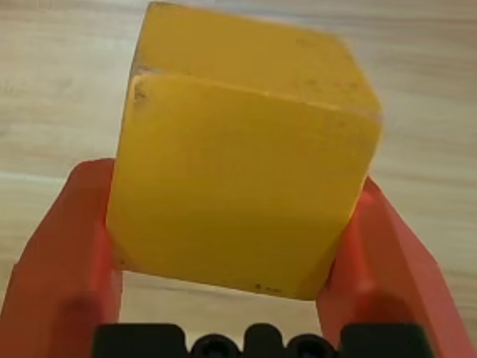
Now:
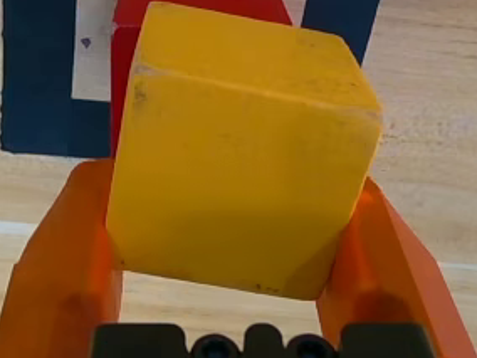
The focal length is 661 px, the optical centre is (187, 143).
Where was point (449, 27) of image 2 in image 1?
[38, 21]
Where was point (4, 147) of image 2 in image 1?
out of view
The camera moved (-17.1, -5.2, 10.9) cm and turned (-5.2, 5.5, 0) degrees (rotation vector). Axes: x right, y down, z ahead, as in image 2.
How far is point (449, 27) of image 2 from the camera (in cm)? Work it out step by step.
Same point in image 1: (38, 21)
Lens distortion: small
Corrected for the turn = (38, 21) rotated by (5.2, -5.5, 0) degrees = (-34, -47)
Parallax in x = -34 - 449 = -483 px
Pixels from centre = -34 - 187 = -221 px
Depth = (focal length · move right - pixels from centre · move ahead) / parallax = (661 · (-17.1) - (-221) · 10.9) / (-483) = (-11303.1 - (-2408.9)) / (-483) = -8894.2 / (-483) = 18.4 cm
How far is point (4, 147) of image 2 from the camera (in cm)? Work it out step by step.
Same point in image 1: out of view, so can't triangulate
Depth by eye ≈ 20.0 cm
